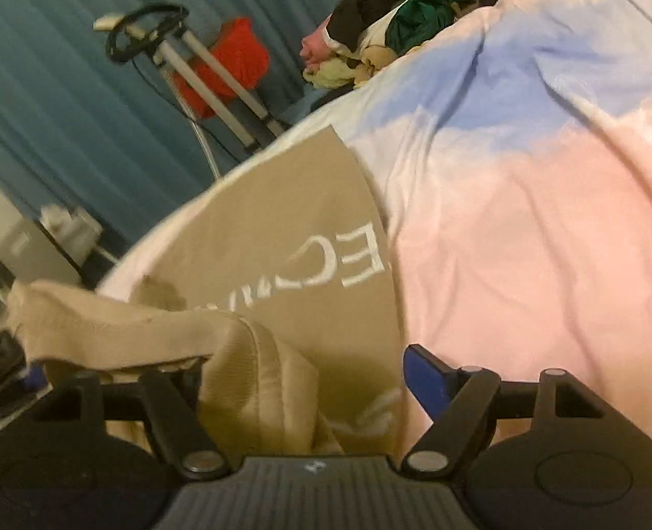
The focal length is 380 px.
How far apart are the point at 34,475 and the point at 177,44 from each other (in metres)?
1.184

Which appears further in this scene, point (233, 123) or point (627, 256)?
point (233, 123)

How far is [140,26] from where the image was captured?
1162mm

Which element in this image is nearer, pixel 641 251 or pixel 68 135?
pixel 641 251

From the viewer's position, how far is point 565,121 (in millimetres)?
249

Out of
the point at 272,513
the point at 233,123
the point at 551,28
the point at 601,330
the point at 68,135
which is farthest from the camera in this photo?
the point at 68,135

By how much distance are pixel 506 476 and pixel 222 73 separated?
3.830ft

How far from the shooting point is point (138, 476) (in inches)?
1.93

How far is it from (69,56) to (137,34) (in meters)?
0.706

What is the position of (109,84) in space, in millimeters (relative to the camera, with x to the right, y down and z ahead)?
(-906, -759, 1297)

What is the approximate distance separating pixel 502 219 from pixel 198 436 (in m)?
0.237

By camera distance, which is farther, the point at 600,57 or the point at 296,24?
the point at 296,24

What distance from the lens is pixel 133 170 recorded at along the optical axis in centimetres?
153.2

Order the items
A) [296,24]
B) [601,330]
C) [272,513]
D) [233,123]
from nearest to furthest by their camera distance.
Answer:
[272,513], [601,330], [233,123], [296,24]

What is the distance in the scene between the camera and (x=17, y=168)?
146.2 cm

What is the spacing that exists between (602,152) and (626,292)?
0.376ft

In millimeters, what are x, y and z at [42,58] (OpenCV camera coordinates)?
(-1265, -923, 1173)

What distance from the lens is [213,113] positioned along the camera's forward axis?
1037 millimetres

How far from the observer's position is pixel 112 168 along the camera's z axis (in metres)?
1.519

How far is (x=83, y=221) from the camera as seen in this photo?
158.7 cm

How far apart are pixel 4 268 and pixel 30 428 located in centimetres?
185.5

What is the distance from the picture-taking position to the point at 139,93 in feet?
4.380

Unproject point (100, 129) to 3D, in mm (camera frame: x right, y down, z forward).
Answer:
(-997, -602, 1407)
